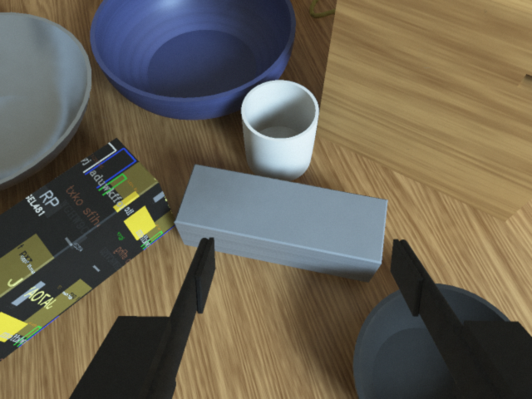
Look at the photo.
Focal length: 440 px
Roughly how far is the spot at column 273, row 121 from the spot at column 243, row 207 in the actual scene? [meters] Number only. 0.094
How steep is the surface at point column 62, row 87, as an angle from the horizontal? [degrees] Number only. 40
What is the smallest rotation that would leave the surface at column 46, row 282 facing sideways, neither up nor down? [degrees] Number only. 0
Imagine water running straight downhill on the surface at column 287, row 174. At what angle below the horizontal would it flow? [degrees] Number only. 89
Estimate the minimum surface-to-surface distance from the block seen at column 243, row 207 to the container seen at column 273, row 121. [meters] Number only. 0.018
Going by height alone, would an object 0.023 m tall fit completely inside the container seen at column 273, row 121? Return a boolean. true
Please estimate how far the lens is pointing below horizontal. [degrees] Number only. 62
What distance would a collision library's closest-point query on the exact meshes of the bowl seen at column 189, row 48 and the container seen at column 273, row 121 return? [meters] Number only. 0.006
